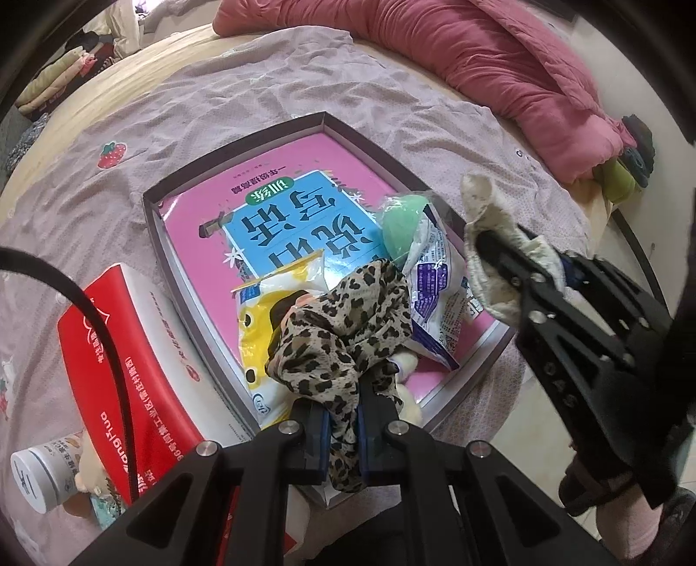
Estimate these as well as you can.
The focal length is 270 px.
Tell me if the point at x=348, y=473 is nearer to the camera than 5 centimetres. No
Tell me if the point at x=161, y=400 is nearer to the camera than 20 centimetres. Yes
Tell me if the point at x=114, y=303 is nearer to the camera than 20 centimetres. Yes
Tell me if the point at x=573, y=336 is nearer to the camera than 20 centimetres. Yes
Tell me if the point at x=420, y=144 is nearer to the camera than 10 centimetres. No
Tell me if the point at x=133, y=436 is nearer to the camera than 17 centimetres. Yes
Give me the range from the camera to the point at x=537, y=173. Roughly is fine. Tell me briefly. It's 29 centimetres away.
